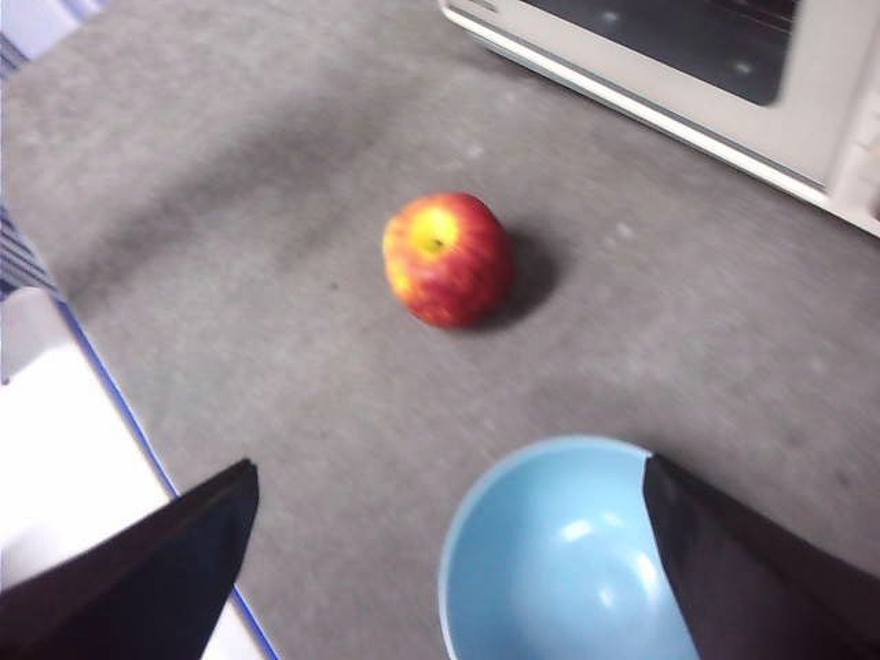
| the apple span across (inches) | 2.8 |
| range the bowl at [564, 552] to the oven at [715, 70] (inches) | 9.8 |
